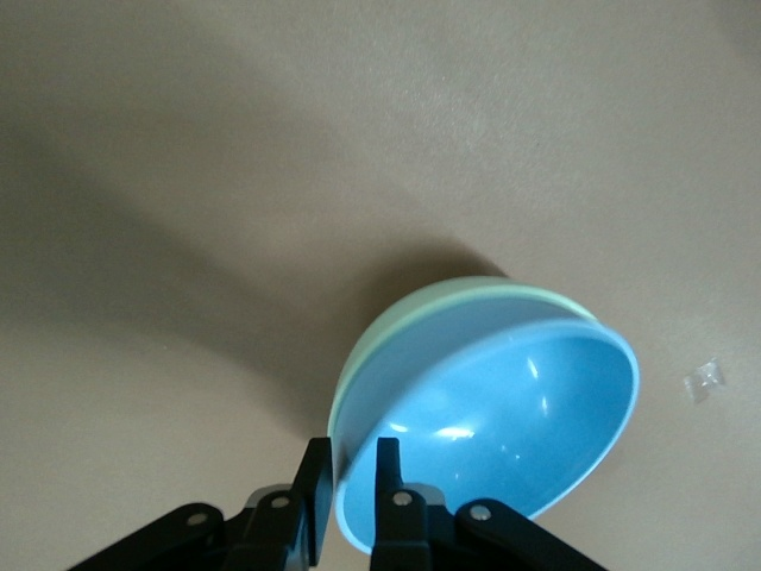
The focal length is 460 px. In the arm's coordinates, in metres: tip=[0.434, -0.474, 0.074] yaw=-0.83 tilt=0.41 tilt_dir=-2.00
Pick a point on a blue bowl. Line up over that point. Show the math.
Blue bowl: at (503, 391)
Spot straight below the gripper: (336, 342)
Error right in the picture: about 0.083 m
Error up in the picture: about -0.027 m
Picture right, in the arm's axes = (cos(yaw), sin(yaw)) = (cos(-0.83), sin(-0.83)) = (0.675, -0.738)
Picture up, in the arm's axes = (-sin(yaw), cos(yaw)) = (0.738, 0.675)
Move = error right * picture right + error up * picture up = 0.083 * (0.675, -0.738) + (-0.027) * (0.738, 0.675) = (0.036, -0.079) m
New position = tip + move = (0.434, -0.474) + (0.036, -0.079) = (0.470, -0.553) m
Distance to move = sqrt(0.036^2 + (-0.079)^2) = 0.087 m
Lined up to begin with (within 0.02 m)? 0.087 >= 0.02, so no
